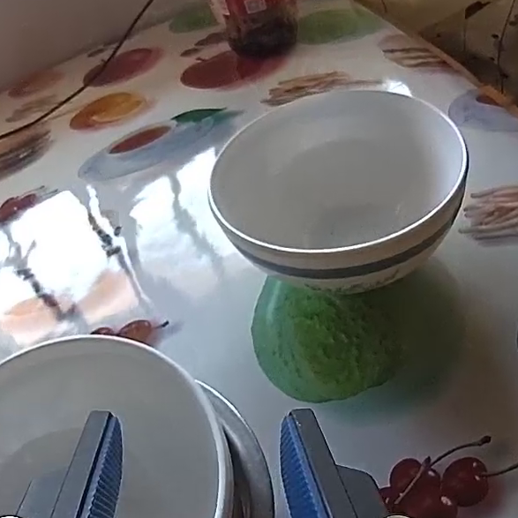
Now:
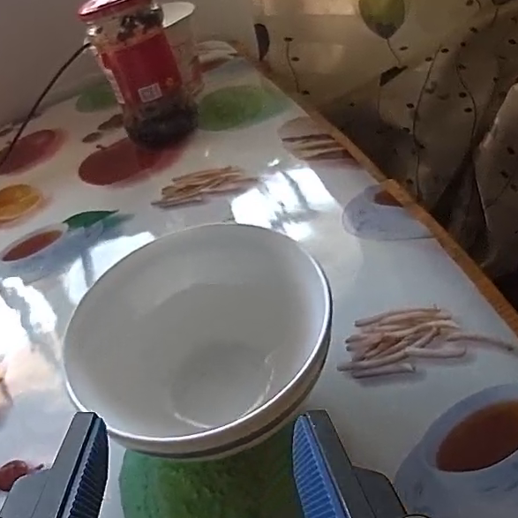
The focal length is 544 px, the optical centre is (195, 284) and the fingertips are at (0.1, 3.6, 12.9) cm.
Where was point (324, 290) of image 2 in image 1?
[459, 142]
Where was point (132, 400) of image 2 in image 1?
[271, 235]
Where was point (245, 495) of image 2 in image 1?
[382, 338]
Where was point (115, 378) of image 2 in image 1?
[255, 219]
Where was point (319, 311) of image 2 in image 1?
[454, 160]
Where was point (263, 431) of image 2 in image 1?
[408, 254]
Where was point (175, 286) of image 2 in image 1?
[308, 143]
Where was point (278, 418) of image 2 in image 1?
[419, 246]
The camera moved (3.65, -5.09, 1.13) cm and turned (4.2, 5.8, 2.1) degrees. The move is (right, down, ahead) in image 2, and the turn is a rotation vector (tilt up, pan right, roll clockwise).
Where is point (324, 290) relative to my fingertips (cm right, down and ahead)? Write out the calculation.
In image 1: (459, 142)
Lens distortion: too large to triangulate
Depth: about 20.0 cm
Right of the camera = (x - centre x) * depth / focal length = (324 - 195) * 20.0 / 544 = 4.7 cm
Down from the camera = (y - centre y) * depth / focal length = (290 - 284) * 20.0 / 544 = 0.2 cm
From the fingertips = (right, down, depth) - fingertips = (4.7, 0.2, 20.0) - (0.1, 3.6, 12.9) = (4.6, -3.4, 7.1) cm
Would closing now pinch that exact spot? no
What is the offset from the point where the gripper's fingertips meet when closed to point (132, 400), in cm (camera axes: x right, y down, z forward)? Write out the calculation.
In image 1: (271, 235)
Lens distortion: small
Corrected for the turn = (271, 235) rotated by (-4.2, -5.8, -2.1) degrees = (214, 274)
Parallax in y = 274 - 400 = -126 px
Pixels from centre = 274 - 284 = -10 px
Depth = (focal length * move down - pixels from centre * move ahead) / parallax = (544 * (-5.09) - (-10) * 1.13) / (-126) = (-2768.96 - (-11.3)) / (-126) = -2757.66 / (-126) = 21.9 cm
Right of the camera = (x - centre x) * depth / focal length = (132 - 195) * 21.9 / 544 = -2.5 cm
Down from the camera = (y - centre y) * depth / focal length = (400 - 284) * 21.9 / 544 = 4.7 cm
From the fingertips = (right, down, depth) - fingertips = (-2.5, 4.7, 21.9) - (0.1, 3.6, 12.9) = (-2.6, 1.1, 9.0) cm
Would closing now pinch that exact spot? no
